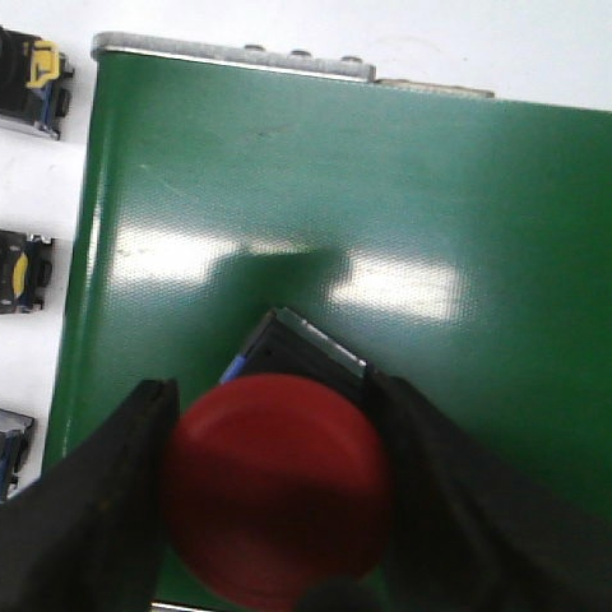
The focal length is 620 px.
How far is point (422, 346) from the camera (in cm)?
17.1
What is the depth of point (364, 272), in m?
0.171
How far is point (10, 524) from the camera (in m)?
0.071
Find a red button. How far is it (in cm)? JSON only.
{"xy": [276, 483], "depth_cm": 10.0}
